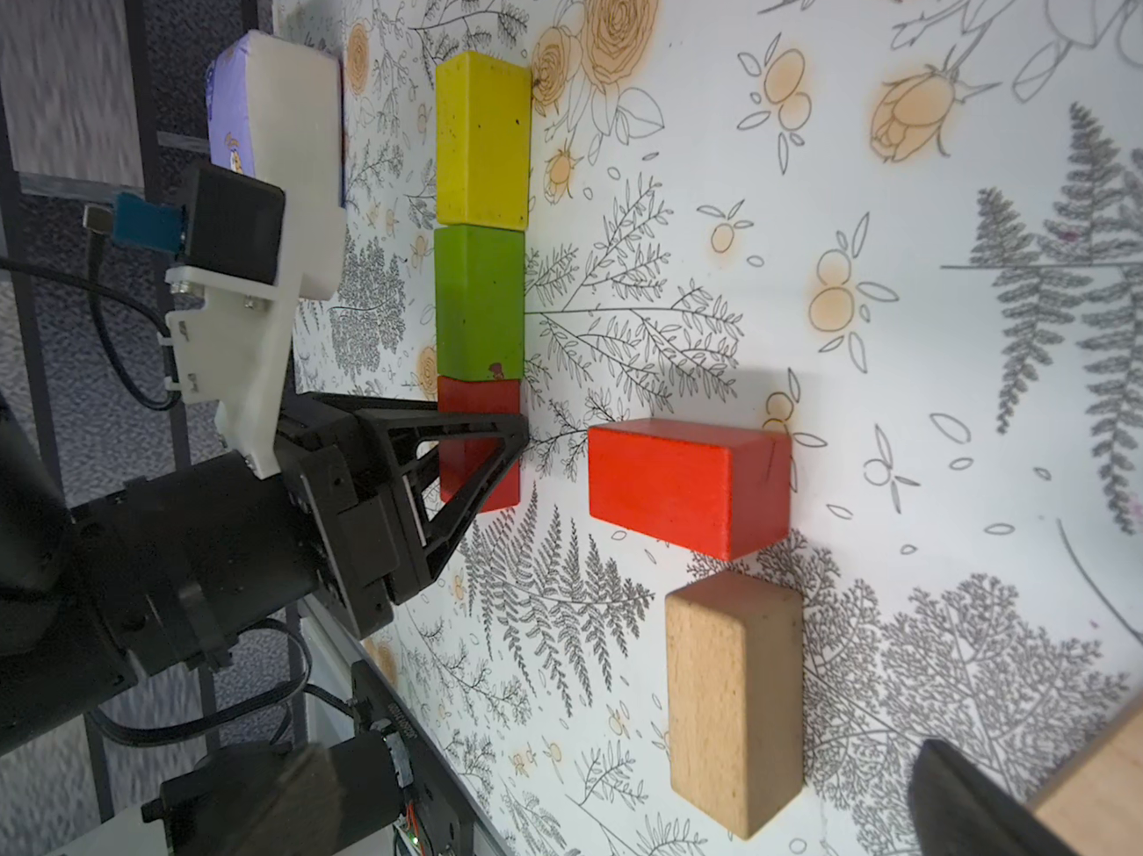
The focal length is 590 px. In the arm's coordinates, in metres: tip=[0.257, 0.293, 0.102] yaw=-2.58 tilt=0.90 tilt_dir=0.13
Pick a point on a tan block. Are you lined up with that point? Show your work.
Tan block: at (732, 617)
Where the gripper would land if lowered vertically: (886, 611)
Gap right in the image ~ -0.028 m
Gap up in the image ~ -0.003 m
Image right, in the arm's axes = (cos(yaw), sin(yaw)) = (cos(-2.58), sin(-2.58)) = (-0.846, -0.533)
Image up, in the arm's axes = (-sin(yaw), cos(yaw)) = (0.533, -0.846)
Move = gap right * image right + gap up * image up = -0.028 * (-0.846, -0.533) + (-0.003) * (0.533, -0.846) = (0.022, 0.017) m
Goal = tip + move = (0.257, 0.293) + (0.022, 0.017) = (0.279, 0.310) m
Length of the move = sqrt(0.022**2 + 0.017**2) = 0.028 m
Lined up (within 0.02 m)? 0.028 >= 0.02, so no
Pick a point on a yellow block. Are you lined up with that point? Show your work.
Yellow block: at (480, 83)
Where the gripper would land if lowered vertically: (886, 611)
Gap right in the image ~ -0.156 m
Gap up in the image ~ 0.161 m
Image right, in the arm's axes = (cos(yaw), sin(yaw)) = (cos(-2.58), sin(-2.58)) = (-0.846, -0.533)
Image up, in the arm's axes = (-sin(yaw), cos(yaw)) = (0.533, -0.846)
Move = gap right * image right + gap up * image up = -0.156 * (-0.846, -0.533) + 0.161 * (0.533, -0.846) = (0.218, -0.053) m
Goal = tip + move = (0.257, 0.293) + (0.218, -0.053) = (0.475, 0.240) m
Length of the move = sqrt(0.218**2 + (-0.053)**2) = 0.224 m
Lined up (within 0.02 m)? 0.224 >= 0.02, so no
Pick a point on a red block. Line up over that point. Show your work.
Red block: at (690, 482)
Where the gripper would land if lowered vertically: (886, 611)
Gap right in the image ~ -0.042 m
Gap up in the image ~ 0.030 m
Image right, in the arm's axes = (cos(yaw), sin(yaw)) = (cos(-2.58), sin(-2.58)) = (-0.846, -0.533)
Image up, in the arm's axes = (-sin(yaw), cos(yaw)) = (0.533, -0.846)
Move = gap right * image right + gap up * image up = -0.042 * (-0.846, -0.533) + 0.030 * (0.533, -0.846) = (0.052, -0.003) m
Goal = tip + move = (0.257, 0.293) + (0.052, -0.003) = (0.309, 0.290) m
Length of the move = sqrt(0.052**2 + (-0.003)**2) = 0.052 m
Lined up already (within 0.02 m)? 0.052 >= 0.02, so no
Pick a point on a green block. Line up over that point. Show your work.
Green block: at (480, 255)
Where the gripper would land if lowered vertically: (886, 611)
Gap right in the image ~ -0.164 m
Gap up in the image ~ 0.101 m
Image right, in the arm's axes = (cos(yaw), sin(yaw)) = (cos(-2.58), sin(-2.58)) = (-0.846, -0.533)
Image up, in the arm's axes = (-sin(yaw), cos(yaw)) = (0.533, -0.846)
Move = gap right * image right + gap up * image up = -0.164 * (-0.846, -0.533) + 0.101 * (0.533, -0.846) = (0.193, 0.002) m
Goal = tip + move = (0.257, 0.293) + (0.193, 0.002) = (0.450, 0.295) m
Length of the move = sqrt(0.193**2 + 0.002**2) = 0.193 m
Lined up already (within 0.02 m)? 0.193 >= 0.02, so no
